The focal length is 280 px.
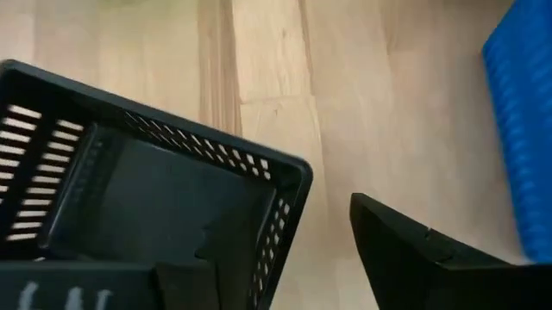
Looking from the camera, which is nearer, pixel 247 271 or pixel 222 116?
pixel 247 271

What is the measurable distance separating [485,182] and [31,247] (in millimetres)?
266

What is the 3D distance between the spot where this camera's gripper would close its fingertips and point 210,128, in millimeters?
49

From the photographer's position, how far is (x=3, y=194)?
0.475 feet

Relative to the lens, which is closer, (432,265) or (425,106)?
(432,265)

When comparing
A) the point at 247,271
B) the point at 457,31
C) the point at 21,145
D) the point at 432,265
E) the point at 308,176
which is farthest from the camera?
the point at 457,31

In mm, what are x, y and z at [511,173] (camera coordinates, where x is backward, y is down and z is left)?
(-149, 9, -126)

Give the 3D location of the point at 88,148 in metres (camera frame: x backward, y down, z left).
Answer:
(-0.176, -0.005, 0.120)

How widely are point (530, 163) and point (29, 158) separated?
0.256m

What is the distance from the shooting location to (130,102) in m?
0.120

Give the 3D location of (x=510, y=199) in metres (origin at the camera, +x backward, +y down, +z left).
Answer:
(-0.153, 0.024, -0.129)

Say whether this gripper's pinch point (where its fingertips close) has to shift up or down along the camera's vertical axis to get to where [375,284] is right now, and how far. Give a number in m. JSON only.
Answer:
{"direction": "down", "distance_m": 0.021}

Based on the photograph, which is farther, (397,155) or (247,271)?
(397,155)

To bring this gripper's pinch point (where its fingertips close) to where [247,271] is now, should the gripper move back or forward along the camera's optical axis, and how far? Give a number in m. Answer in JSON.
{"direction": "back", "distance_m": 0.023}

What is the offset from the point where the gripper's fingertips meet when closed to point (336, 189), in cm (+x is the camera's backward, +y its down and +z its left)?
(-5.3, 0.1, -2.4)

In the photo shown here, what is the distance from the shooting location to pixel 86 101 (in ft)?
0.440

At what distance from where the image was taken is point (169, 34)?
18.4 cm

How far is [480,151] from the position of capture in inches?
6.23

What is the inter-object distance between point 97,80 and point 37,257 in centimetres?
11.5

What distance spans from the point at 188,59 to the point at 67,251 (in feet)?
0.461

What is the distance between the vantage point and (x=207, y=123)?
174 millimetres

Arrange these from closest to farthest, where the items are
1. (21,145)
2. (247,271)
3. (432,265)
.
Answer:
(432,265), (247,271), (21,145)

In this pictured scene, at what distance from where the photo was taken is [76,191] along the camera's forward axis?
0.571ft

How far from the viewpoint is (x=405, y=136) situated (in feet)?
0.534

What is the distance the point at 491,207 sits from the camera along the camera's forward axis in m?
0.154

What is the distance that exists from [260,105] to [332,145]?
0.164 ft

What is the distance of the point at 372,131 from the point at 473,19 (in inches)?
3.70
